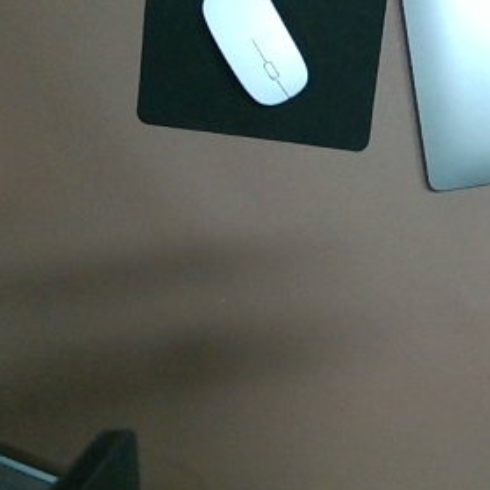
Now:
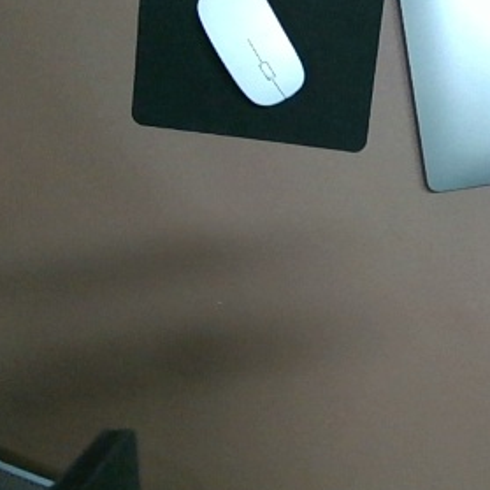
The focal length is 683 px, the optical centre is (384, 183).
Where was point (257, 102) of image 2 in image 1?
[261, 102]
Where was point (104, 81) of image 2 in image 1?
[110, 81]
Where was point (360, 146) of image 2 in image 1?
[363, 146]
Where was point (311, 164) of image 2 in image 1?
[314, 163]
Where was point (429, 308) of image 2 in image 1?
[430, 306]
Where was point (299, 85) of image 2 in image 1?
[302, 85]
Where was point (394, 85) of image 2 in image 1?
[396, 85]
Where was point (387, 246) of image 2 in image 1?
[389, 245]
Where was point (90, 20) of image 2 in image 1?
[96, 20]
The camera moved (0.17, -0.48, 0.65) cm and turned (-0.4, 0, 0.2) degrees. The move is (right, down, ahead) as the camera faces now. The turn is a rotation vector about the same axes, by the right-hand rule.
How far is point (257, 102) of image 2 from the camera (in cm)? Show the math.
Match in image 1: (261, 102)
Lens distortion: small
Without the rotation = (261, 102) rotated by (0.4, 0, -0.2) degrees = (261, 98)
Parallax in x = 261 − 257 = 4 px, too small to triangulate
Estimated depth ≈ 57.4 cm
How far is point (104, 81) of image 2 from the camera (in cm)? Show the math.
Match in image 1: (110, 81)
Lens distortion: small
Without the rotation = (110, 81) rotated by (0.4, 0, -0.2) degrees = (109, 77)
Parallax in x = 109 − 104 = 5 px, too small to triangulate
Estimated depth ≈ 59.1 cm
